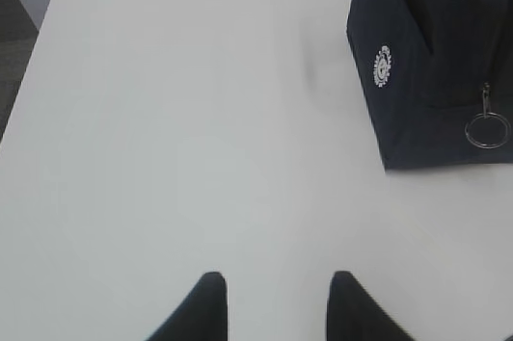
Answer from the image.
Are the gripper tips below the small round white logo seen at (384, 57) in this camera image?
yes
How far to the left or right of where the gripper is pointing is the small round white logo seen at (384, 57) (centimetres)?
right 7.8 centimetres
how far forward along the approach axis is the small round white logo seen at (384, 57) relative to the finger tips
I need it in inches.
about 9.9 inches
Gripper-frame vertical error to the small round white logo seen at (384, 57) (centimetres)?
up 3.8 centimetres
